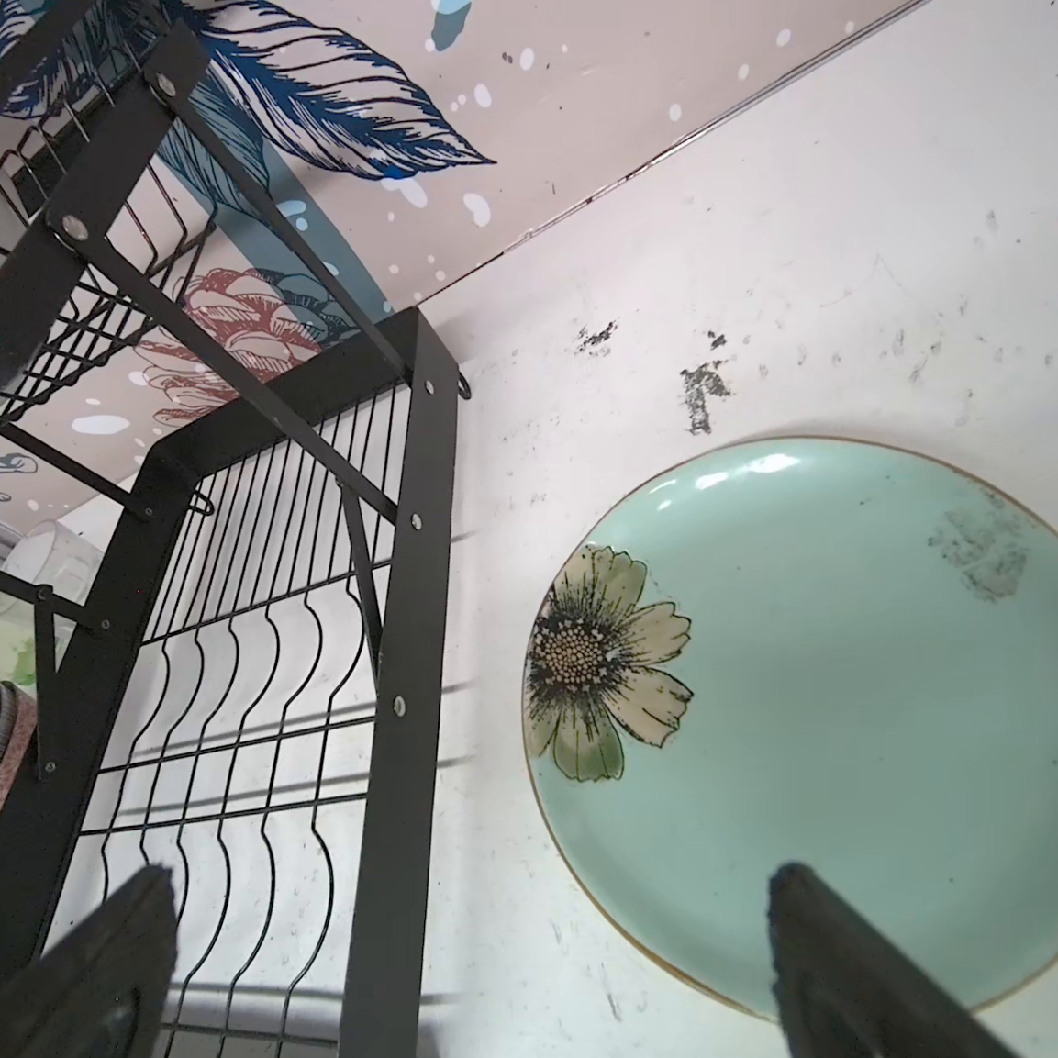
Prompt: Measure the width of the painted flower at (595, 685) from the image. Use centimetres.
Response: 5.8 centimetres

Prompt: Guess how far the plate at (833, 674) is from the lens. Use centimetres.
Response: 23.1 centimetres

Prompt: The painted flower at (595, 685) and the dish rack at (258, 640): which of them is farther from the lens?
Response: The dish rack

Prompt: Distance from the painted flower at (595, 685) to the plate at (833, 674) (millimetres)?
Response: 92 millimetres

